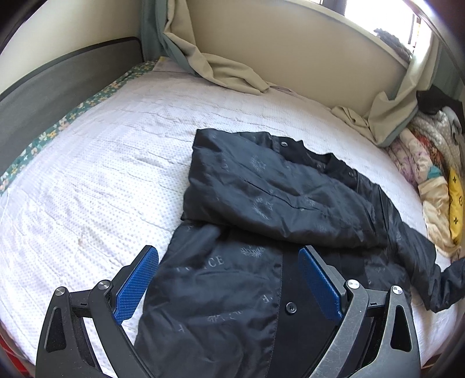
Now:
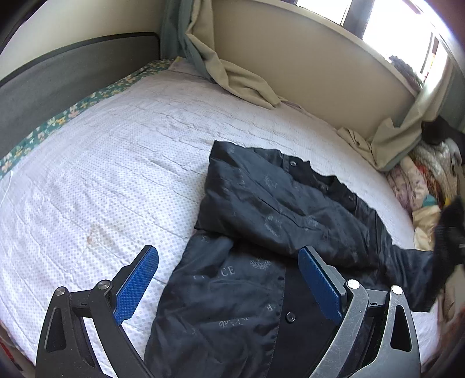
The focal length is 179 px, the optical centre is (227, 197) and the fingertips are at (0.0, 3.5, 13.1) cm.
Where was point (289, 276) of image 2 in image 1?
[286, 263]
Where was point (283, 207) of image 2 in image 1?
[274, 188]
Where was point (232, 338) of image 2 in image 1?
[223, 334]
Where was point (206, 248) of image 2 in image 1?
[191, 238]
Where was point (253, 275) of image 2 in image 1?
[245, 264]
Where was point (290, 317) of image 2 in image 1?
[291, 308]
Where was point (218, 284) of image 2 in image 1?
[206, 276]
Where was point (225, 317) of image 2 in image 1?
[214, 311]
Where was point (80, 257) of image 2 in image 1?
[73, 260]
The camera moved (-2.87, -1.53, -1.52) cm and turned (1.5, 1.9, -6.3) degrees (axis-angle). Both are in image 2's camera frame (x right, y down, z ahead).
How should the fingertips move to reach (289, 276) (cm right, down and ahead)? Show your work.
Match in image 1: (286, 263)
Lens distortion: too large to triangulate
Depth ≈ 22.8 cm
Right of the camera ≈ 8.9 cm
Down from the camera ≈ 11.4 cm
From the fingertips = (right, down, depth) - fingertips = (8.9, 11.4, 22.8) - (0.0, 3.5, 13.1) = (8.9, 7.9, 9.7) cm
Is that point where the fingertips would close? no
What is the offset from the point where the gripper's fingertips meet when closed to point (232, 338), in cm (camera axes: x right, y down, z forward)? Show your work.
Match in image 1: (223, 334)
Lens distortion: too large to triangulate
Depth ≈ 14.9 cm
Right of the camera ≈ 0.5 cm
Down from the camera ≈ 15.2 cm
From the fingertips = (right, down, depth) - fingertips = (0.5, 15.2, 14.9) - (0.0, 3.5, 13.1) = (0.5, 11.7, 1.8) cm
Is that point where the fingertips would close? no
